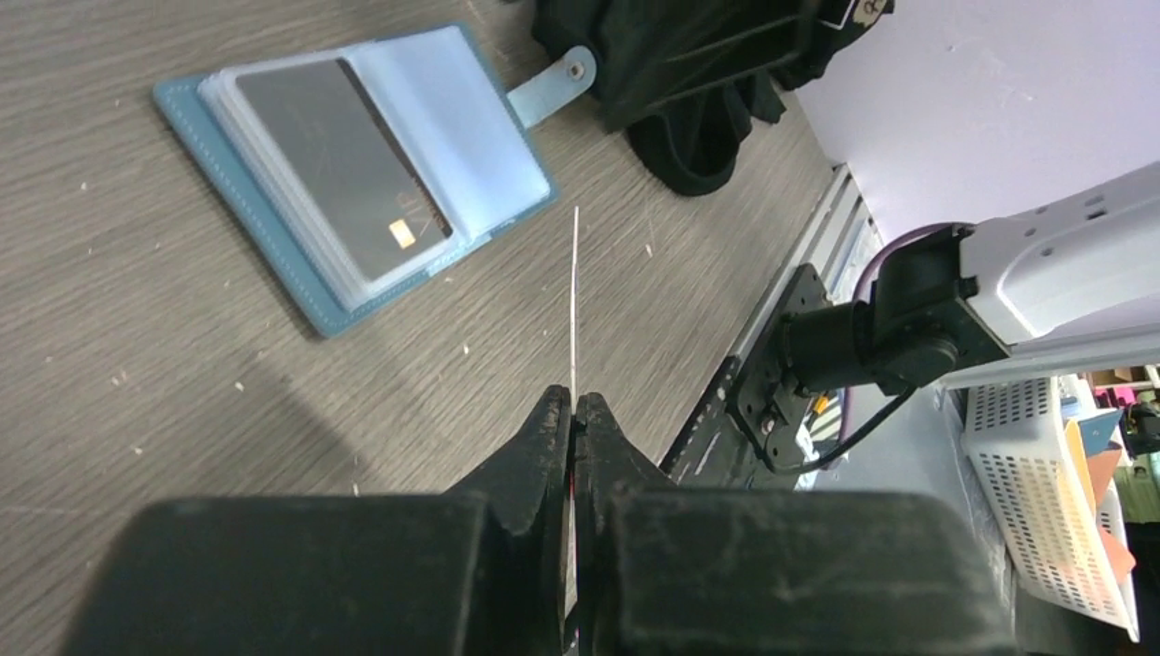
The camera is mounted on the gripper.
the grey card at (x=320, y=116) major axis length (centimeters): 8.5
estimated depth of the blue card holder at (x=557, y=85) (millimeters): 313
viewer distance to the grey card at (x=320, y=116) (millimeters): 229
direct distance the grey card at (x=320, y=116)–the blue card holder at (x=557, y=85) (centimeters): 13.1
